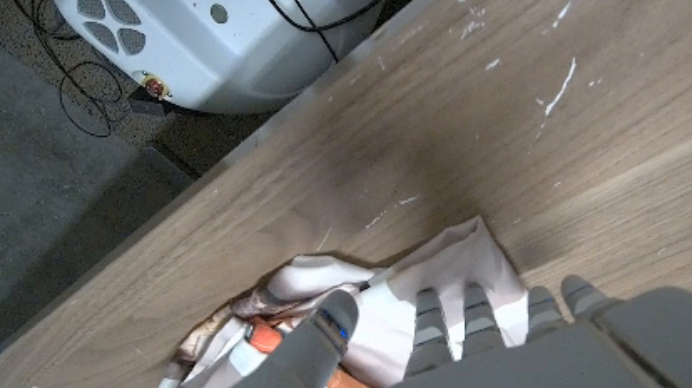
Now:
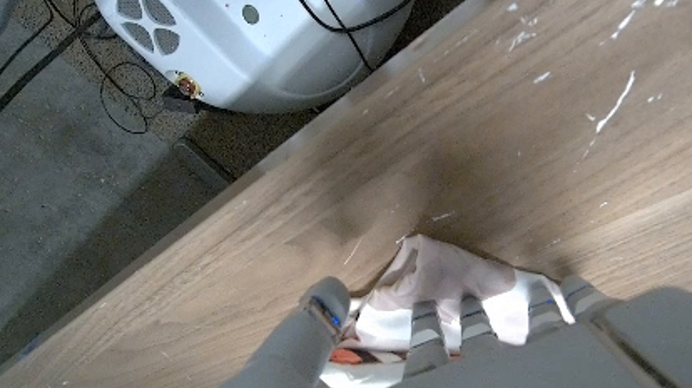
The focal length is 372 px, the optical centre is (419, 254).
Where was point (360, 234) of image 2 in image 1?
[331, 221]
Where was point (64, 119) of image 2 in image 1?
[23, 123]
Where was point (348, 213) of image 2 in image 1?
[318, 199]
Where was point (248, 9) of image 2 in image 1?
[216, 8]
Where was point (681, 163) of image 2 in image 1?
[623, 143]
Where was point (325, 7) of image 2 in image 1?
[294, 6]
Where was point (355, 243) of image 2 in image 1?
[326, 229]
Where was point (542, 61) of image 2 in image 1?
[492, 49]
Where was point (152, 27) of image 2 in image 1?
[117, 27]
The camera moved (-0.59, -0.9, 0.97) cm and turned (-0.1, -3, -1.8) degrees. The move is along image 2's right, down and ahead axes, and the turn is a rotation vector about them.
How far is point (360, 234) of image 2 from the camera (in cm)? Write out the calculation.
In image 1: (331, 221)
Lens distortion: small
Without the rotation = (331, 221) rotated by (0.1, 3, 1.8) degrees = (352, 218)
Disparity in y = 218 − 234 = -16 px
Pixels from centre = 218 − 254 = -36 px
Depth = (focal length × move down − pixels from centre × move ahead) / disparity = (372 × (-0.9) − (-36) × 0.97) / (-16) = (-334.8 − (-34.92)) / (-16) = -299.88 / (-16) = 18.7 cm
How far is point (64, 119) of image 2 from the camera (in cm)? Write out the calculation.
In image 1: (23, 123)
Lens distortion: small, but non-square pixels can throw off triangulation
Depth by eye ≈ 96.9 cm
